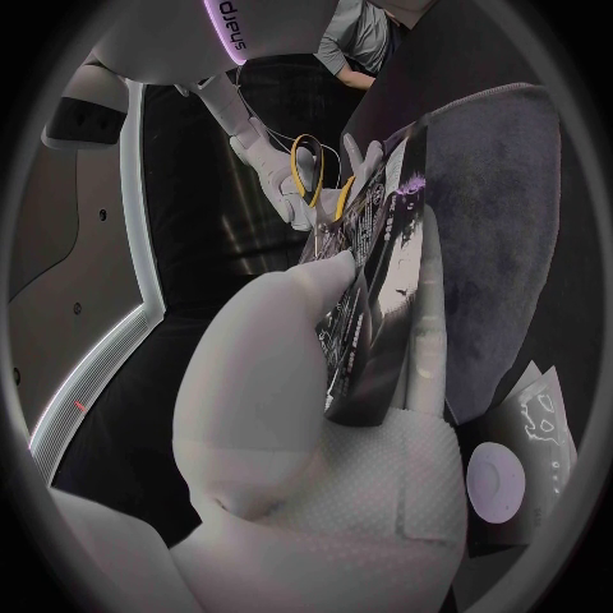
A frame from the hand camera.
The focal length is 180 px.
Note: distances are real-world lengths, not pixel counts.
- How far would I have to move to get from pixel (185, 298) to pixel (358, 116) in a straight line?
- 1.7 meters
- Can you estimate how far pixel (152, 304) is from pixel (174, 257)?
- 0.5 meters
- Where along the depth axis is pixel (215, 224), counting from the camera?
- 1.2 meters
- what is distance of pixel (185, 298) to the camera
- 1.4 meters
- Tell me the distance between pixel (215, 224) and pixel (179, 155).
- 0.5 meters
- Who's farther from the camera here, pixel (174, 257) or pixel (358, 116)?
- Pixel (174, 257)
